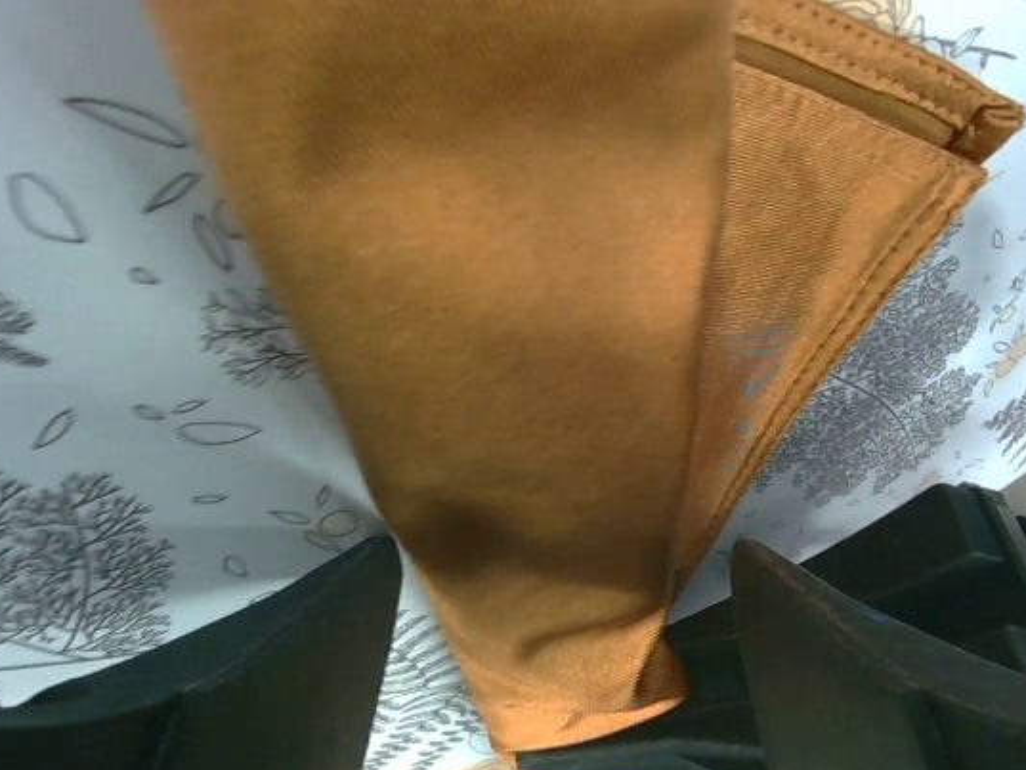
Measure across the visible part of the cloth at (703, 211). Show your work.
Physical size ≈ 12.2 cm
Edge pixels: (333, 393), (972, 79)
Apparent size = sqrt((972 - 333)^2 + (393 - 79)^2) = 712 px
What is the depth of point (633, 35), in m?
0.095
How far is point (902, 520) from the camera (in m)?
0.179
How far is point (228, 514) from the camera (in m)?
0.125
